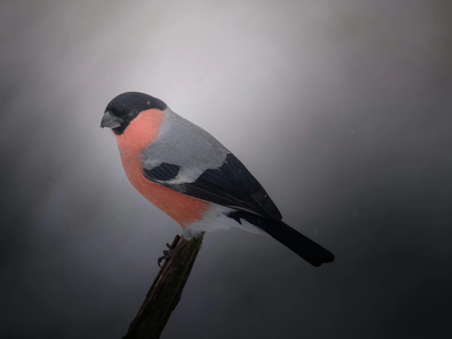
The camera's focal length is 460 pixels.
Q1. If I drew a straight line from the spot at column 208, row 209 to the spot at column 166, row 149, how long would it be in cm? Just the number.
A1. 4.1

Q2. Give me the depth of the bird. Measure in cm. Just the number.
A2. 24.6

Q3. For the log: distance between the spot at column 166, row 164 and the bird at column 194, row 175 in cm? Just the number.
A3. 1.7

